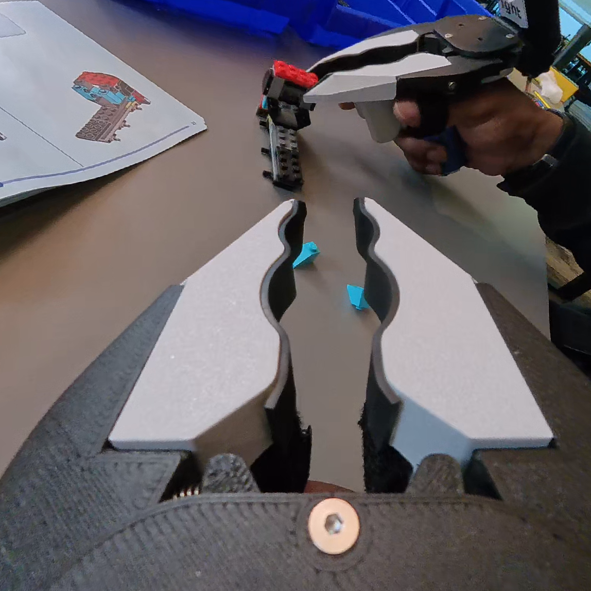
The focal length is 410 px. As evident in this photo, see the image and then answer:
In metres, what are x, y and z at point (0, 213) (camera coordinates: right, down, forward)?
(-0.116, -0.035, 0.175)

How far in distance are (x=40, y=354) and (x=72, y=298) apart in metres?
0.024

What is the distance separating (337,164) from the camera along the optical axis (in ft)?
1.041

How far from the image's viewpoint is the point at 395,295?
9.1cm

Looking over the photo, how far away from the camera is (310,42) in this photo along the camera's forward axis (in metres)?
0.436

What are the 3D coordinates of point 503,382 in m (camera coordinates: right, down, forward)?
(0.037, 0.014, 0.071)

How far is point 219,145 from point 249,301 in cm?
20.2

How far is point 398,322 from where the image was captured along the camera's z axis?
0.084m

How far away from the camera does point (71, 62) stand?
242 mm

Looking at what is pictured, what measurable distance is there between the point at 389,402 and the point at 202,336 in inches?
1.51

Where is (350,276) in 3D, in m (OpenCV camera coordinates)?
(0.036, -0.014, 0.250)

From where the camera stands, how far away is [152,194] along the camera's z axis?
216 millimetres

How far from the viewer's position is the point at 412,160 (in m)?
0.348

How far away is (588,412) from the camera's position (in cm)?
6.6

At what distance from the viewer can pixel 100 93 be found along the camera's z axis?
0.239 meters
